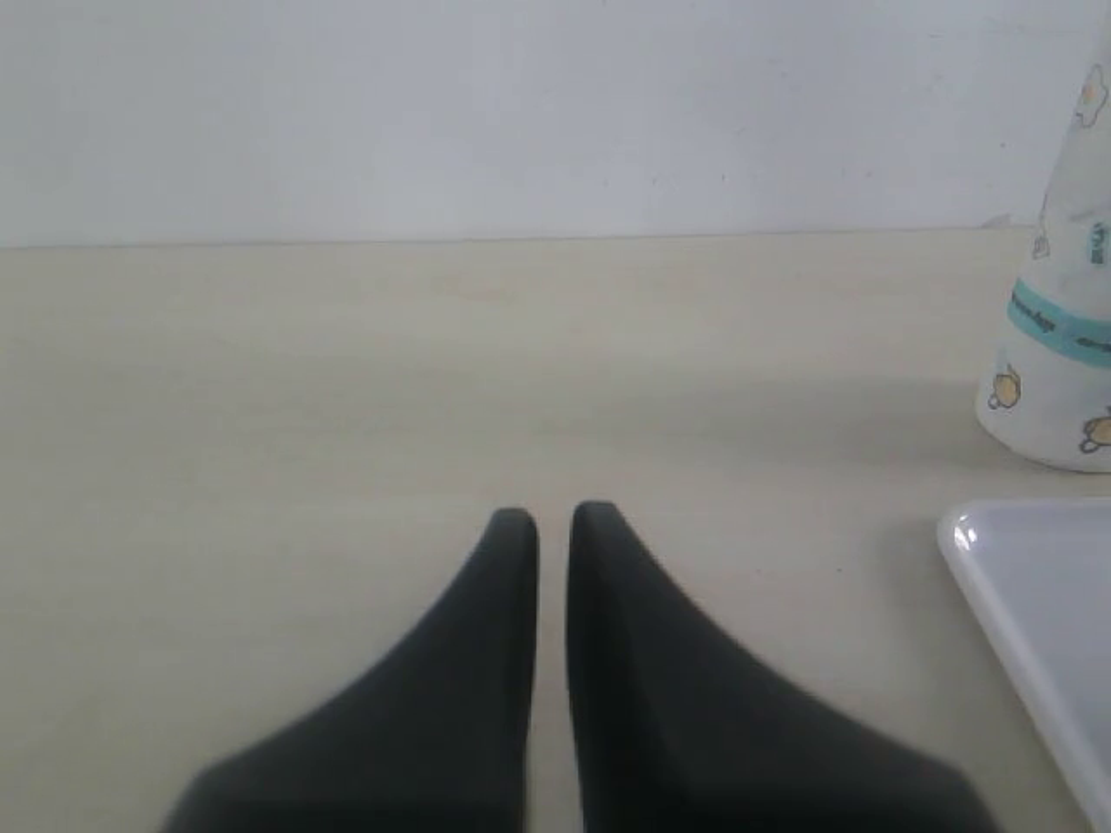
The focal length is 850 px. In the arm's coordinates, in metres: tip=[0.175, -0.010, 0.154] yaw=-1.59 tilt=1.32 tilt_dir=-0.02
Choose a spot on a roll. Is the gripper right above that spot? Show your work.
Roll: pixel (1058, 349)
Where the gripper would land: below the picture
Error right in the picture ≈ 0.233 m
Error up in the picture ≈ 0.259 m
Picture right, in the arm's axes = (cos(yaw), sin(yaw)) = (cos(-1.59), sin(-1.59)) = (-0.019, -1.000)
Picture up, in the arm's axes = (-sin(yaw), cos(yaw)) = (1.000, -0.019)
Move = error right × picture right + error up × picture up = 0.233 × (-0.019, -1.000) + 0.259 × (1.000, -0.019) = (0.255, -0.238) m
New position = tip + move = (0.175, -0.010) + (0.255, -0.238) = (0.430, -0.248) m
Length of the move = √(0.255² + (-0.238)²) = 0.349 m
Lined up (within 0.02 m)? 0.349 ≥ 0.02, so no
